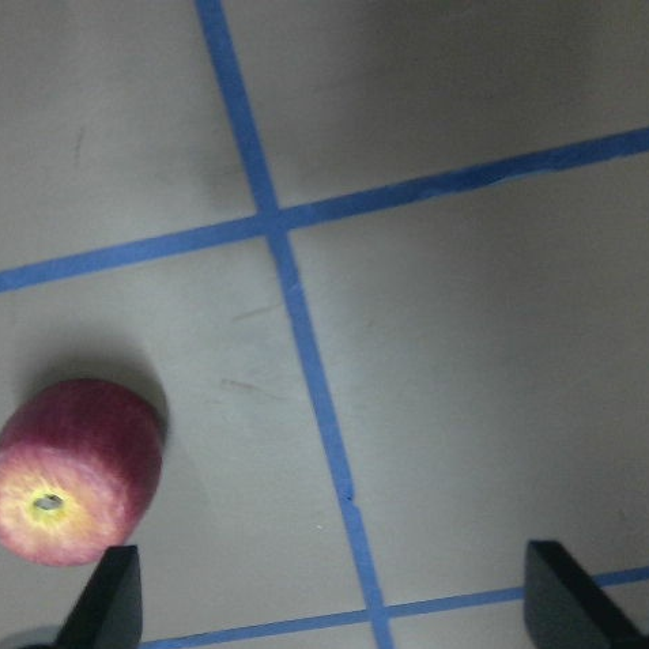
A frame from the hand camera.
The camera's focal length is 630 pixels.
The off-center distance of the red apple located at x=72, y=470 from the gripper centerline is nine centimetres left.
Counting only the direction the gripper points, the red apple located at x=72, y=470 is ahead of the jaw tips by nine centimetres.
